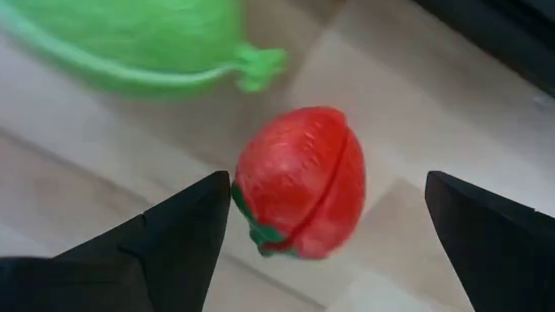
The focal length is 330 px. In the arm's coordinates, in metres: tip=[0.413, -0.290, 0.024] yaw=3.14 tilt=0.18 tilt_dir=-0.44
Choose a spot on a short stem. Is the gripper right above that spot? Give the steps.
Short stem: pixel (258, 67)
Spot straight below the gripper: (338, 185)
Error right in the picture ~ -0.026 m
Error up in the picture ~ 0.038 m
Picture right, in the arm's axes = (cos(yaw), sin(yaw)) = (cos(3.14), sin(3.14)) = (-1.000, 0.002)
Picture up, in the arm's axes = (-sin(yaw), cos(yaw)) = (-0.002, -1.000)
Move = error right * picture right + error up * picture up = -0.026 * (-1.000, 0.002) + 0.038 * (-0.002, -1.000) = (0.026, -0.038) m
Target = tip + move = (0.413, -0.290) + (0.026, -0.038) = (0.439, -0.328) m
Distance to move = sqrt(0.026**2 + (-0.038)**2) = 0.046 m
Lined up (within 0.02 m)? 0.046 >= 0.02, so no
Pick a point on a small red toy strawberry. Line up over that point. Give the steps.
Small red toy strawberry: pixel (300, 183)
Spot straight below the gripper: (338, 185)
Error right in the picture ~ -0.010 m
Error up in the picture ~ 0.009 m
Picture right, in the arm's axes = (cos(yaw), sin(yaw)) = (cos(3.14), sin(3.14)) = (-1.000, 0.002)
Picture up, in the arm's axes = (-sin(yaw), cos(yaw)) = (-0.002, -1.000)
Move = error right * picture right + error up * picture up = -0.010 * (-1.000, 0.002) + 0.009 * (-0.002, -1.000) = (0.010, -0.009) m
Target = tip + move = (0.413, -0.290) + (0.010, -0.009) = (0.423, -0.299) m
Distance to move = sqrt(0.010**2 + (-0.009)**2) = 0.013 m
Lined up already (within 0.02 m)? 0.013 < 0.02, so yes
